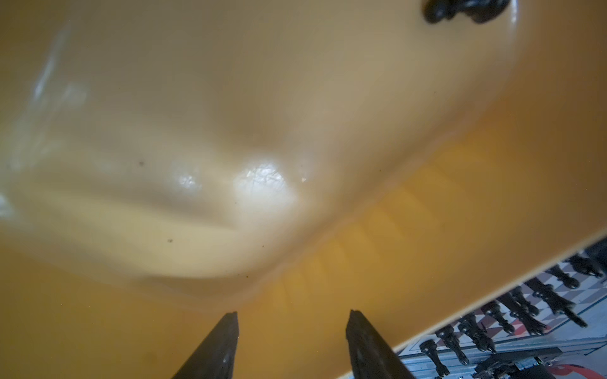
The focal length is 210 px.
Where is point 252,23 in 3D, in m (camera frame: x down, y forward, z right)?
(-0.055, 0.070, -0.013)

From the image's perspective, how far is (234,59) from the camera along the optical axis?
75mm

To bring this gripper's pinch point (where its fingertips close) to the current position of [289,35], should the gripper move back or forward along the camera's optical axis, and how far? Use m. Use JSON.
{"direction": "back", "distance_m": 0.020}

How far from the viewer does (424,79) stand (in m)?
0.092

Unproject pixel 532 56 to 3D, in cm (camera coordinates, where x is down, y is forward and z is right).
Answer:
(-5.4, 8.5, 9.5)

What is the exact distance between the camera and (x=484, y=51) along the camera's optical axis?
0.090 m

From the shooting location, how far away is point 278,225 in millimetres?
120

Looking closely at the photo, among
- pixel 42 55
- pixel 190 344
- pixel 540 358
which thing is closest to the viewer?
pixel 42 55

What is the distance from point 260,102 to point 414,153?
82 millimetres

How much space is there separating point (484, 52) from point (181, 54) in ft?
0.396

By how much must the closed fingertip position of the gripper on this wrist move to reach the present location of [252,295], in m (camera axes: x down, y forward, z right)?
(0.008, 0.051, -0.026)

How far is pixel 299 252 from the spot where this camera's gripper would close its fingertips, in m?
0.044

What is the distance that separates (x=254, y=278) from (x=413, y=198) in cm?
10.3

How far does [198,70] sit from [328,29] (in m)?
0.048

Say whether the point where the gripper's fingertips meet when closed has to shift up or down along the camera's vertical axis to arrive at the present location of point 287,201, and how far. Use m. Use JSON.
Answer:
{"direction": "up", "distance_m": 0.051}

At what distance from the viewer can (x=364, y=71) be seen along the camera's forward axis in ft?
0.283

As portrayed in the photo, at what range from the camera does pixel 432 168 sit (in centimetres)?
10.6

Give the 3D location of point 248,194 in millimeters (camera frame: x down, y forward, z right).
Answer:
(-4, 106, -22)

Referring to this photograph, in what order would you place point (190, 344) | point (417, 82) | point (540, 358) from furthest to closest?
point (540, 358)
point (190, 344)
point (417, 82)

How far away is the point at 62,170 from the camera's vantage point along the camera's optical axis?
0.086m

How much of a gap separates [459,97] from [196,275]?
16.4cm

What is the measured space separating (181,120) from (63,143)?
0.147ft

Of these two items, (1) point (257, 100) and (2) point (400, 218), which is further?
(2) point (400, 218)

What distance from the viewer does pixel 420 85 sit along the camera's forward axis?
9.3cm

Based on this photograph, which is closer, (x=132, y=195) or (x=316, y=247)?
(x=132, y=195)

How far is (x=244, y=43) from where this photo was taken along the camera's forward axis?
73mm
